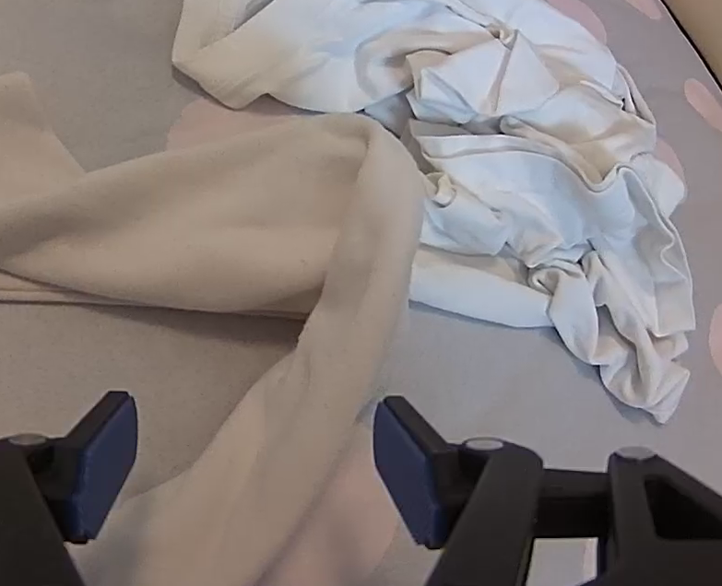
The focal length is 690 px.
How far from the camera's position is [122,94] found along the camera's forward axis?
277mm

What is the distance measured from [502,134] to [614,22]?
1.182 feet

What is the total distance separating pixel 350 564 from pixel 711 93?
2.012 feet

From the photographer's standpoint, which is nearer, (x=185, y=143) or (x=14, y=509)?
(x=14, y=509)

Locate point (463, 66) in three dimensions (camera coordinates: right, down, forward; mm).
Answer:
(48, -100, 297)

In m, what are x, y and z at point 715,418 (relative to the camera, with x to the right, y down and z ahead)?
(0.217, 0.078, 0.377)

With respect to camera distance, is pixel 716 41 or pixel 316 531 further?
pixel 716 41

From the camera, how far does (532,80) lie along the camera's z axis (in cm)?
30.8

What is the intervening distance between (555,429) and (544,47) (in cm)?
22.0

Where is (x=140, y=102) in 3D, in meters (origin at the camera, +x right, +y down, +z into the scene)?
(-0.094, -0.082, 0.281)

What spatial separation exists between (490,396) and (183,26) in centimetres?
21.8

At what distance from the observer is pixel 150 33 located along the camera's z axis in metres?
0.30

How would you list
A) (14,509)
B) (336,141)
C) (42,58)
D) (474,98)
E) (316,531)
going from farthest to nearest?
1. (474,98)
2. (42,58)
3. (316,531)
4. (336,141)
5. (14,509)

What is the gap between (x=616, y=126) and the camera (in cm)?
33.6

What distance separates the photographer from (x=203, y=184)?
21.9cm

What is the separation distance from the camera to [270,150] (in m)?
0.21

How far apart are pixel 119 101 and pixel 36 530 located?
0.24 meters

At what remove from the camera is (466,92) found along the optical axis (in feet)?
0.98

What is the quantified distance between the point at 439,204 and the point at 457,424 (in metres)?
0.10

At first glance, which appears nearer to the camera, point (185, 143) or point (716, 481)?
point (185, 143)

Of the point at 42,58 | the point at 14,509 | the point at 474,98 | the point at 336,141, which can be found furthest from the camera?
the point at 474,98

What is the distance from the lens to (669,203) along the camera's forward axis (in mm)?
352

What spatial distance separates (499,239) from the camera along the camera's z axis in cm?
31.3
